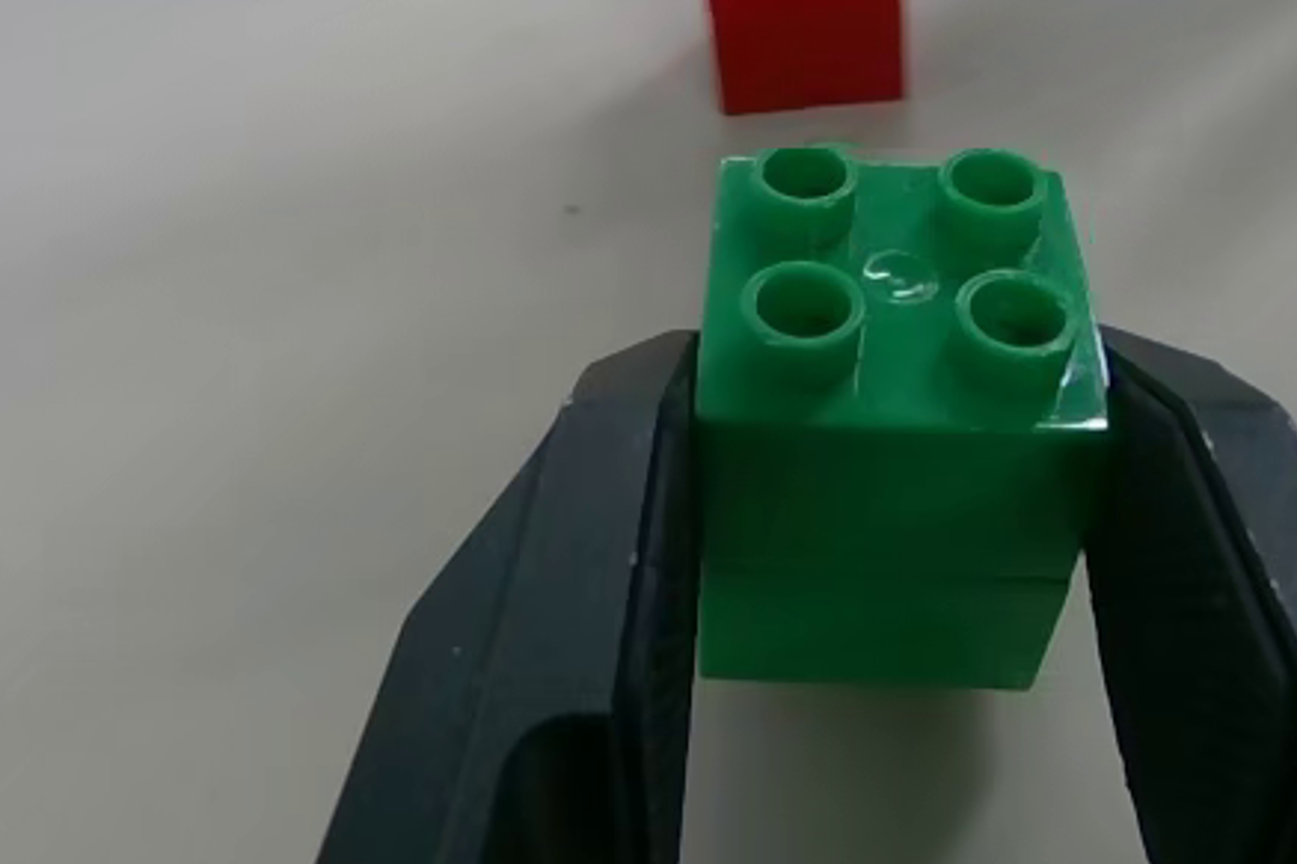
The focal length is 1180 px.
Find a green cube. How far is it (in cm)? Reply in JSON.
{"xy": [900, 351], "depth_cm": 9.0}
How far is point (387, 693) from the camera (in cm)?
6.3
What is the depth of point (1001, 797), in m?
0.094
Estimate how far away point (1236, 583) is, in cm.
6.6
